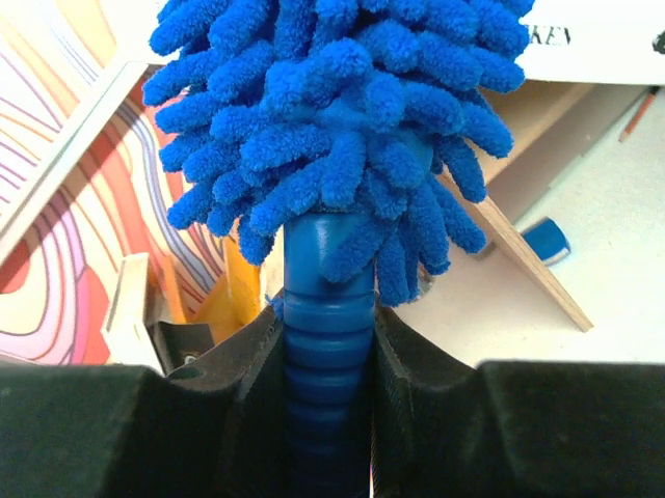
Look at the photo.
- pixel (644, 366) camera range: 4 cm
- pixel (117, 315) camera depth: 37 cm
- pixel (568, 148) depth estimate: 51 cm
- pixel (460, 328) distance from viewpoint: 51 cm
